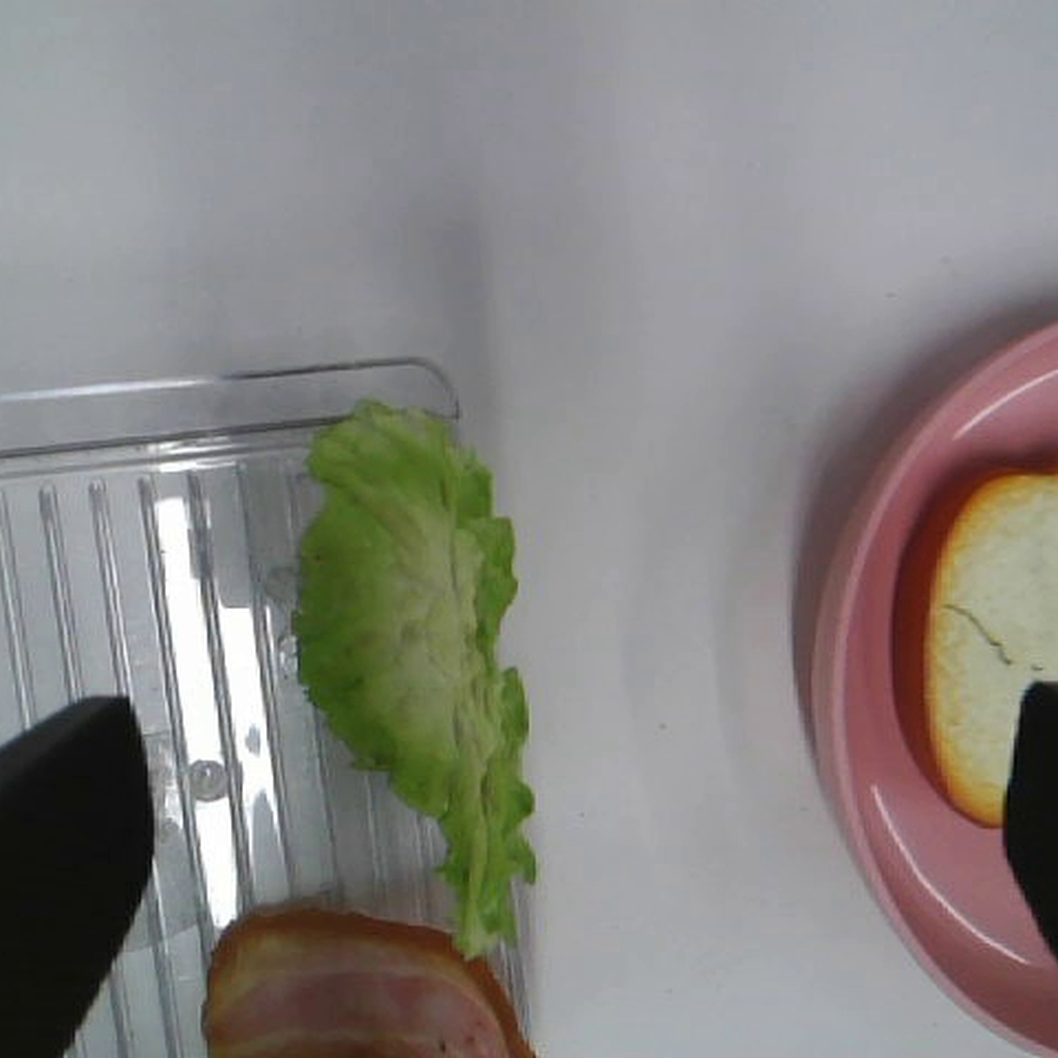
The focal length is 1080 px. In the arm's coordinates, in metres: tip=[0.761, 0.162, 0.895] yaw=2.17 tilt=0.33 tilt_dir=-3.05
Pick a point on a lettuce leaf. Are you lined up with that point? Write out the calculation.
Lettuce leaf: at (404, 552)
Spot straight below the gripper: (499, 623)
Offset right in the picture ≈ -0.015 m
Offset up in the picture ≈ 0.006 m
Picture right, in the arm's axes = (cos(yaw), sin(yaw)) = (cos(2.17), sin(2.17)) = (-0.564, 0.826)
Picture up, in the arm's axes = (-sin(yaw), cos(yaw)) = (-0.826, -0.564)
Move = offset right × picture right + offset up × picture up = -0.015 × (-0.564, 0.826) + 0.006 × (-0.826, -0.564) = (0.004, -0.016) m
New position = tip + move = (0.761, 0.162) + (0.004, -0.016) = (0.765, 0.146) m
Length of the move = √(0.004² + (-0.016)²) = 0.016 m
Lined up (within 0.02 m)? 0.016 < 0.02, so yes
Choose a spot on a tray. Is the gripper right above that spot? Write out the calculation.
Tray: at (95, 538)
Spot straight below the gripper: (499, 623)
Offset right in the picture ≈ -0.088 m
Offset up in the picture ≈ 0.004 m
Picture right, in the arm's axes = (cos(yaw), sin(yaw)) = (cos(2.17), sin(2.17)) = (-0.564, 0.826)
Picture up, in the arm's axes = (-sin(yaw), cos(yaw)) = (-0.826, -0.564)
Move = offset right × picture right + offset up × picture up = -0.088 × (-0.564, 0.826) + 0.004 × (-0.826, -0.564) = (0.046, -0.075) m
New position = tip + move = (0.761, 0.162) + (0.046, -0.075) = (0.807, 0.087) m
Length of the move = √(0.046² + (-0.075)²) = 0.088 m
Lined up (within 0.02 m)? 0.088 ≥ 0.02, so no
